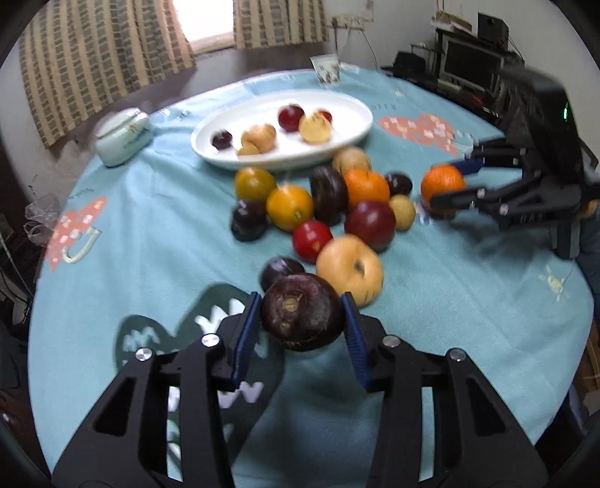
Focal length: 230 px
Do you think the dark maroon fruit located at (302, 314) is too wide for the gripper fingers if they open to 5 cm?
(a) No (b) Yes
(a) No
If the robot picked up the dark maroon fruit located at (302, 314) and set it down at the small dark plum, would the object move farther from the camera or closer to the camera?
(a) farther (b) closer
(a) farther
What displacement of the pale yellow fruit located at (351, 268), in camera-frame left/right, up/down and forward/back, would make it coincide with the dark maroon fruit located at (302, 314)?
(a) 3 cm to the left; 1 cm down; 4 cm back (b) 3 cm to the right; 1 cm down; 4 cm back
(a) 3 cm to the left; 1 cm down; 4 cm back
